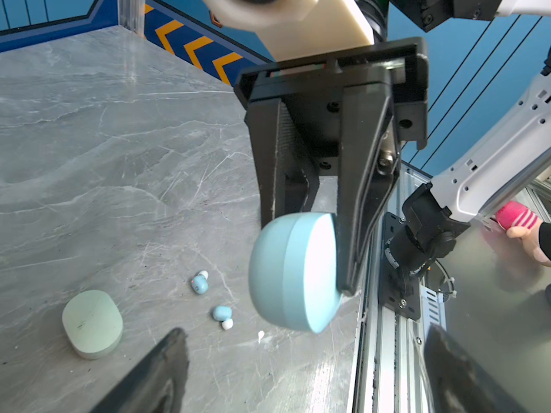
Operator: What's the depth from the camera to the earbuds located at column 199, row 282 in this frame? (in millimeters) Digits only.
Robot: 351
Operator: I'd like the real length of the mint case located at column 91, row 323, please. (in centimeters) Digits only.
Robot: 6.2
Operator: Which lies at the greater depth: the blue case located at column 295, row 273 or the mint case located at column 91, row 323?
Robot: mint case
